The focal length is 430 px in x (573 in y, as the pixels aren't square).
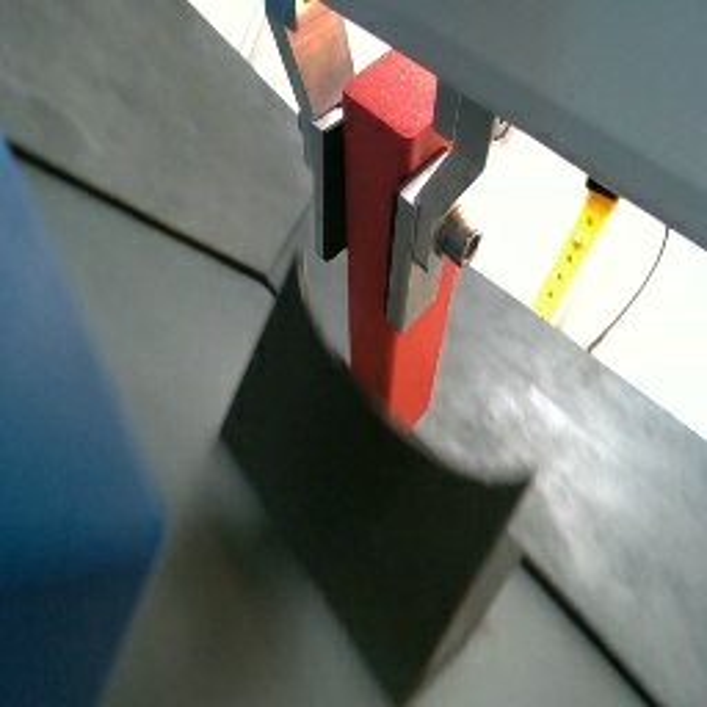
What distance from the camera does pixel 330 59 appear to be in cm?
11.5

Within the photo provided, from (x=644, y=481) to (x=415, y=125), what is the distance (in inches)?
14.48

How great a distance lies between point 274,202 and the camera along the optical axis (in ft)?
1.808

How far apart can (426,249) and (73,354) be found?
80 millimetres

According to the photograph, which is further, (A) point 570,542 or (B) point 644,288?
(B) point 644,288

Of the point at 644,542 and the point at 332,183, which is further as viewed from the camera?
the point at 644,542

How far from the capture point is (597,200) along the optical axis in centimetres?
51.2

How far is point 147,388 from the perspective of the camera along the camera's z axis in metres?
0.196

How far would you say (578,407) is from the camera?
0.405 m

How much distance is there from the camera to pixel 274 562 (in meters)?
0.161

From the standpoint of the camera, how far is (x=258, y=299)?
0.455 meters

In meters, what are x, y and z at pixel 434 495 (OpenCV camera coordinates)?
(0.030, 0.035, 0.146)

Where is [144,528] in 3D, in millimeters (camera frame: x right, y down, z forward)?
(-28, 18, 60)

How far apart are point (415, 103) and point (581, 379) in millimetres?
385

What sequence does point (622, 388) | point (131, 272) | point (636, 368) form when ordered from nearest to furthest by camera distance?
point (131, 272), point (622, 388), point (636, 368)

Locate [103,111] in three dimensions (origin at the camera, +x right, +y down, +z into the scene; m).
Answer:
(-0.209, -0.159, 0.370)

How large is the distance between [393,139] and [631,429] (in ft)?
1.270

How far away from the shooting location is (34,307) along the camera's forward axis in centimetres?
8.2

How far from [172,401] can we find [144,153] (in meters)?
0.276

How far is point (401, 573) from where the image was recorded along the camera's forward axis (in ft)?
0.490

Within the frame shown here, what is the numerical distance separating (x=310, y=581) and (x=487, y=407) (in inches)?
11.19

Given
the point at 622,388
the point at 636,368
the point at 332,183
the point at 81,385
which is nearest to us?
the point at 81,385

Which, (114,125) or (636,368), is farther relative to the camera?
(636,368)
